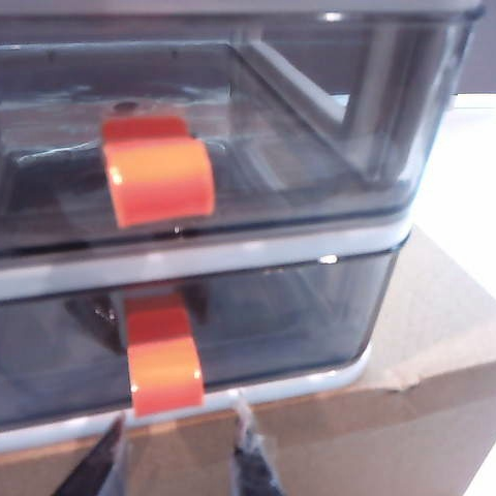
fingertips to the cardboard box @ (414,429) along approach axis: 1.9 inches
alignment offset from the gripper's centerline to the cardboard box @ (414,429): 2.9 inches right; 2.1 inches down
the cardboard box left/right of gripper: right
